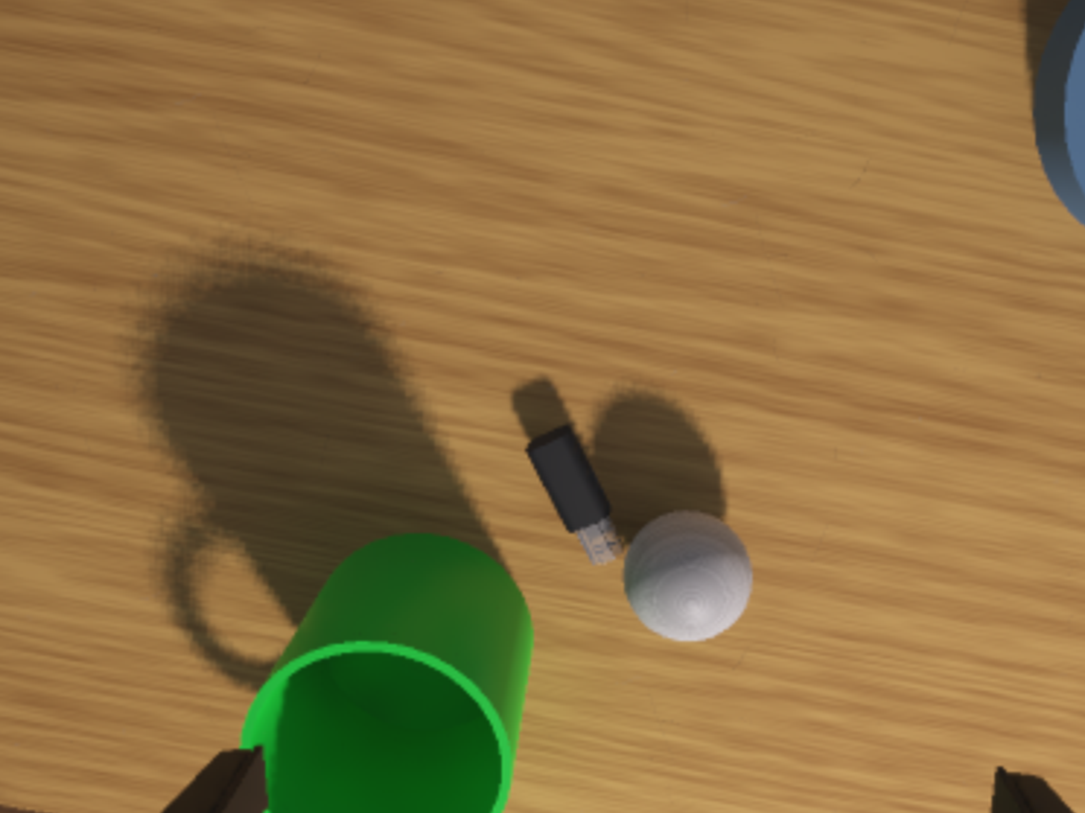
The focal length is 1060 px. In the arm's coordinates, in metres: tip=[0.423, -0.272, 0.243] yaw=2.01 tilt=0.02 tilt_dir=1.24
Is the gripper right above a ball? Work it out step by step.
Ball: pixel (686, 575)
Going straight down, the gripper lands at: (620, 357)
Offset right in the image ≈ 0.022 m
Offset up in the image ≈ -0.060 m
Image right, in the arm's axes = (cos(yaw), sin(yaw)) = (cos(2.01), sin(2.01)) = (-0.425, 0.905)
Image up, in the arm's axes = (-sin(yaw), cos(yaw)) = (-0.905, -0.425)
Move = offset right * image right + offset up * image up = 0.022 * (-0.425, 0.905) + (-0.060) * (-0.905, -0.425) = (0.045, 0.045) m
Goal = tip + move = (0.423, -0.272) + (0.045, 0.045) = (0.468, -0.227) m
Length of the move = sqrt(0.045^2 + 0.045^2) = 0.064 m
Lined up (within 0.02 m)? 0.064 >= 0.02, so no
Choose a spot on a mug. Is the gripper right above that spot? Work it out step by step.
Mug: pixel (389, 721)
Going straight down, the gripper lands at: (620, 357)
Offset right in the image ≈ -0.083 m
Offset up in the image ≈ -0.138 m
Image right, in the arm's axes = (cos(yaw), sin(yaw)) = (cos(2.01), sin(2.01)) = (-0.425, 0.905)
Image up, in the arm's axes = (-sin(yaw), cos(yaw)) = (-0.905, -0.425)
Move = offset right * image right + offset up * image up = -0.083 * (-0.425, 0.905) + (-0.138) * (-0.905, -0.425) = (0.160, -0.016) m
Goal = tip + move = (0.423, -0.272) + (0.160, -0.016) = (0.583, -0.288) m
Length of the move = sqrt(0.160^2 + (-0.016)^2) = 0.161 m
Lined up (within 0.02 m)? 0.161 >= 0.02, so no
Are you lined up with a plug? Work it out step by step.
Plug: pixel (576, 493)
Going straight down, the gripper lands at: (620, 357)
Offset right in the image ≈ -0.014 m
Offset up in the image ≈ -0.043 m
Image right, in the arm's axes = (cos(yaw), sin(yaw)) = (cos(2.01), sin(2.01)) = (-0.425, 0.905)
Image up, in the arm's axes = (-sin(yaw), cos(yaw)) = (-0.905, -0.425)
Move = offset right * image right + offset up * image up = -0.014 * (-0.425, 0.905) + (-0.043) * (-0.905, -0.425) = (0.045, 0.006) m
Goal = tip + move = (0.423, -0.272) + (0.045, 0.006) = (0.468, -0.266) m
Length of the move = sqrt(0.045^2 + 0.006^2) = 0.045 m
Lined up (within 0.02 m)? 0.045 >= 0.02, so no
